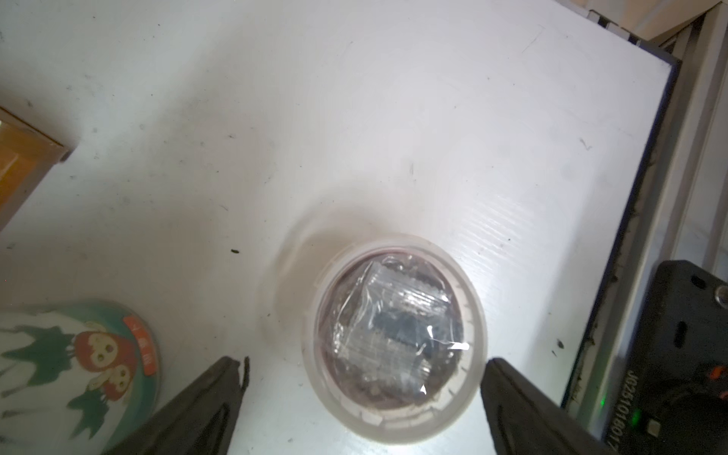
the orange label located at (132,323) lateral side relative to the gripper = left
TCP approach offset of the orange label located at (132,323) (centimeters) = 3.6
